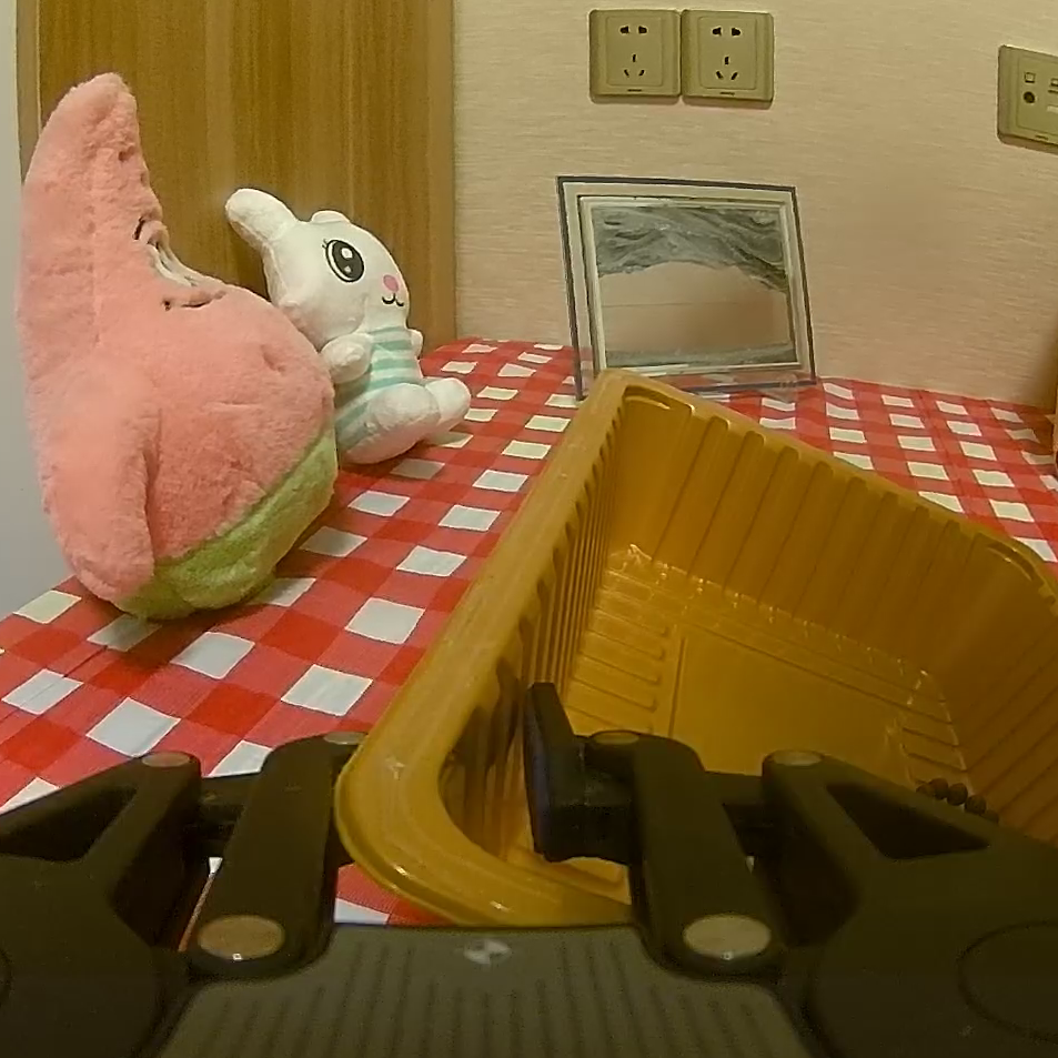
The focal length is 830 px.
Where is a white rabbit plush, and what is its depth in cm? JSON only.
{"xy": [363, 328], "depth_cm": 49.3}
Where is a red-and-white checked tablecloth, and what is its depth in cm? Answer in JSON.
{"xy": [395, 560], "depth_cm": 41.7}
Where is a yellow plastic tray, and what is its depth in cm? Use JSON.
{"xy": [786, 505], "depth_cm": 32.0}
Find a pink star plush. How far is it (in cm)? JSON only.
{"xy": [152, 394], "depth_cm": 30.3}
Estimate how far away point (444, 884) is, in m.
0.09
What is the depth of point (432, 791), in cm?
10.8
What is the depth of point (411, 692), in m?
0.13
